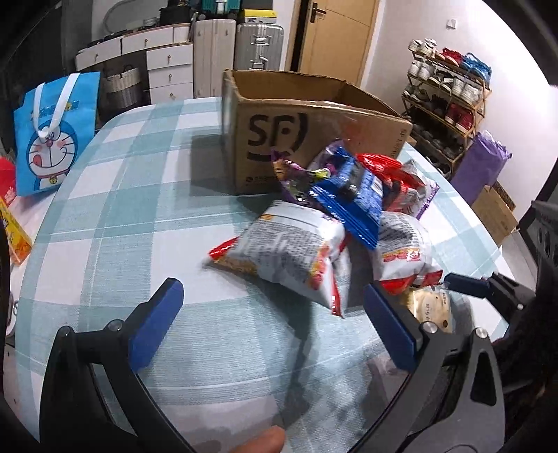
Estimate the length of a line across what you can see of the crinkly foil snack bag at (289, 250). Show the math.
True size ~ 7.1 cm
Opposite edges: (276, 282), (308, 207)
Size in the image = sqrt((308 - 276)**2 + (282 - 207)**2) = 82 px
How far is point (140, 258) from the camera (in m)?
0.202
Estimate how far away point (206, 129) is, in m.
0.409
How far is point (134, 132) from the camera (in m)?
0.390
